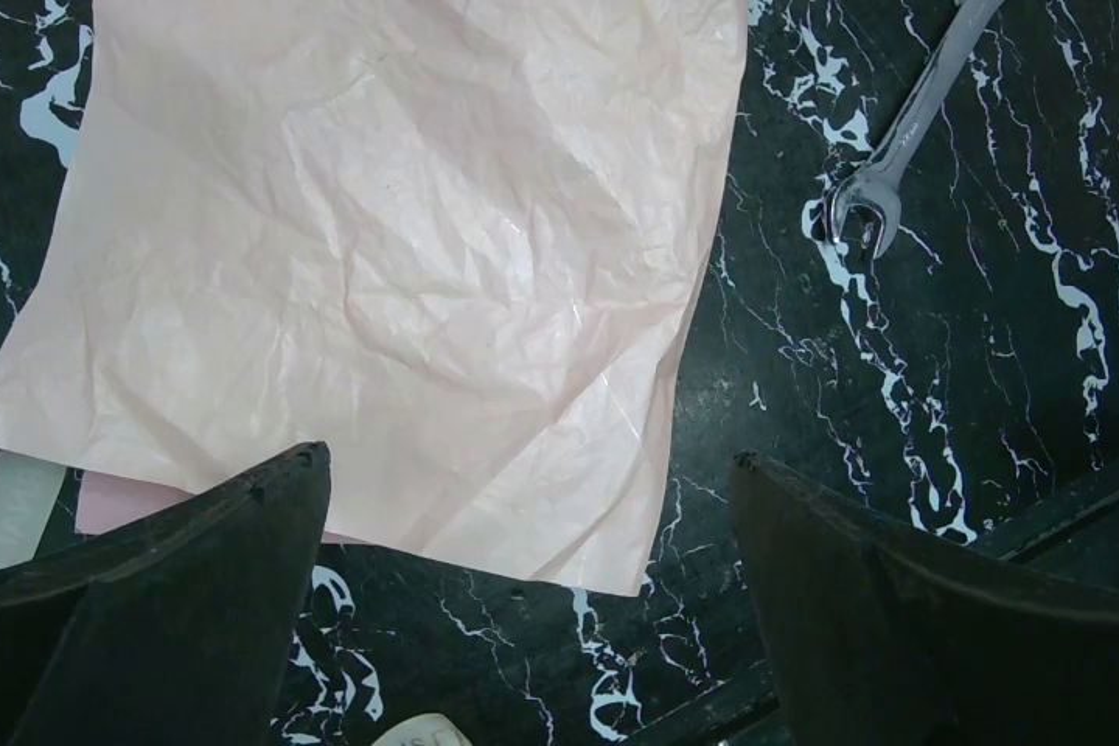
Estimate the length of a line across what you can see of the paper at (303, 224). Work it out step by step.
True size ≈ 25.5 cm
Edge pixels: (68, 179), (693, 301)
Size in the image = √((693 - 68)² + (301 - 179)²) = 637 px
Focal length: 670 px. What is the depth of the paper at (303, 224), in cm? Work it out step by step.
Distance = focal length · true size / size in the image = 670 · 25.5 / 637 = 26.8 cm
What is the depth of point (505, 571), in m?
0.252
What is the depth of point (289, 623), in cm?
12.7
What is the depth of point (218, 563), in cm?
9.8
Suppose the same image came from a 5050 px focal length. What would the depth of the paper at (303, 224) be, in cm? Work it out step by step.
Distance = focal length · true size / size in the image = 5050 · 25.5 / 637 = 202.2 cm
